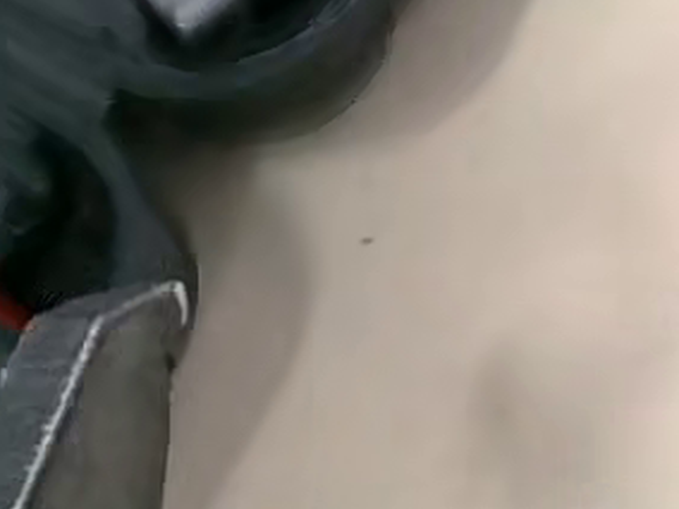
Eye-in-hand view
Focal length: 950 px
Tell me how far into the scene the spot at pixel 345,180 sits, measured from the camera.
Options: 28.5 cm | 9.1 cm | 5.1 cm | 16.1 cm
16.1 cm
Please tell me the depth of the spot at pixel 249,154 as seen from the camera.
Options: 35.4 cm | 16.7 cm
16.7 cm
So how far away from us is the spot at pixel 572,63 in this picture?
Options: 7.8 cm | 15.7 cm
15.7 cm
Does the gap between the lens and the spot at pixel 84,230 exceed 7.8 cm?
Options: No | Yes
Yes
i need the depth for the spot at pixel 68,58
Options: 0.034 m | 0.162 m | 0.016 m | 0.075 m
0.162 m
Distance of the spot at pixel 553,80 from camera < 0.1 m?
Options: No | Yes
No
